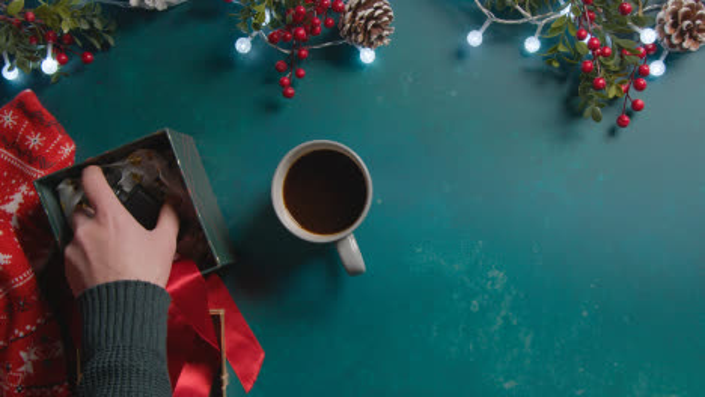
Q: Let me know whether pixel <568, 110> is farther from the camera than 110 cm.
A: no
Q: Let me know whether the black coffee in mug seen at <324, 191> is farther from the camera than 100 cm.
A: no
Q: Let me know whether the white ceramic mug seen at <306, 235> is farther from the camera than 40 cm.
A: yes
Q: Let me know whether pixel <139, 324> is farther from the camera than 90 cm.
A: no
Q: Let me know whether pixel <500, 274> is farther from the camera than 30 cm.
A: yes
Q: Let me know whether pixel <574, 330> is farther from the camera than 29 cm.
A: yes
